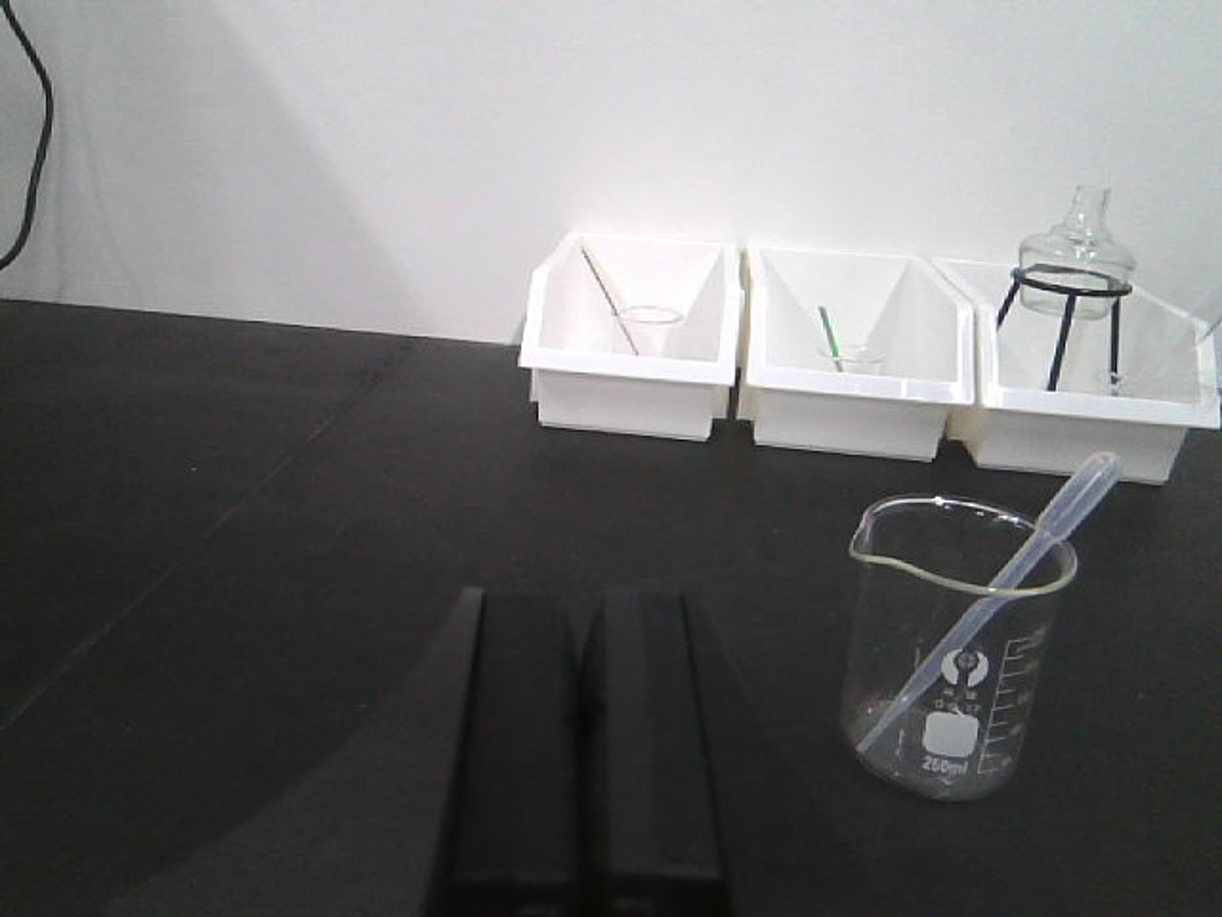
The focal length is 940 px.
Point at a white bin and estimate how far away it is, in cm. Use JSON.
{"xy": [808, 400], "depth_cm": 67.9}
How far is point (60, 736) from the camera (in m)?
0.380
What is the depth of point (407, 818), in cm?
7.2
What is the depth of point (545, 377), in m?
0.686
